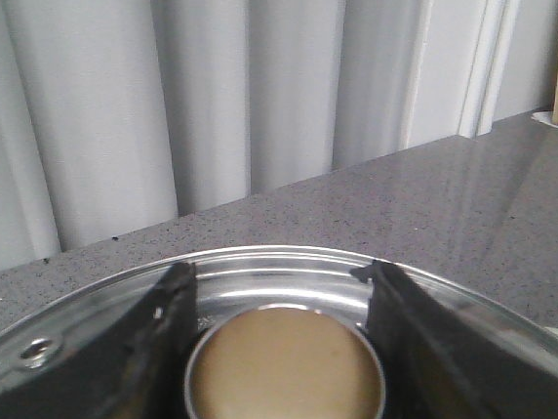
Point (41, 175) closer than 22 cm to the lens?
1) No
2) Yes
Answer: 1
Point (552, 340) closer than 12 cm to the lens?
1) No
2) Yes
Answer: 1
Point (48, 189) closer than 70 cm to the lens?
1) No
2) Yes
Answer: 2
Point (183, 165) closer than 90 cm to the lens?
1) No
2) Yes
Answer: 2
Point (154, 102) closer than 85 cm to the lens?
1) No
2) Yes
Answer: 2
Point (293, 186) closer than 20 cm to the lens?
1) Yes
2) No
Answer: 2
